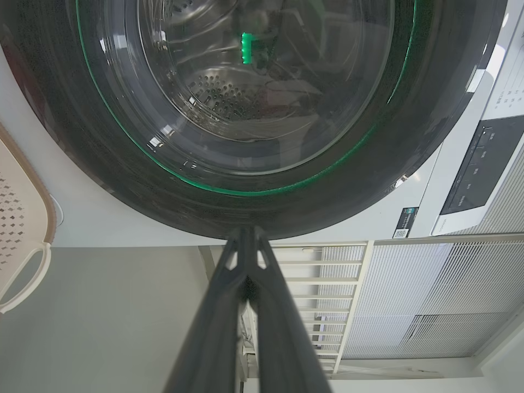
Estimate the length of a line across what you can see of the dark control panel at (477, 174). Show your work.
Actual size: about 15.6 cm
Edges: (459, 212), (507, 117)
Apparent size = sqrt((507 - 459)^2 + (212 - 117)^2) = 106 px
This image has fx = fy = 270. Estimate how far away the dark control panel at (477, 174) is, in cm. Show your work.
Depth = focal length * actual size / apparent size = 270 * 15.6 / 106 = 39.7 cm
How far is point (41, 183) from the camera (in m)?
0.399
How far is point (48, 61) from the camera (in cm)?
27.1
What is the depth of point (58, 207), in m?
0.434
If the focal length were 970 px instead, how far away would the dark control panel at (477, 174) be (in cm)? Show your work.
Depth = focal length * actual size / apparent size = 970 * 15.6 / 106 = 142.8 cm
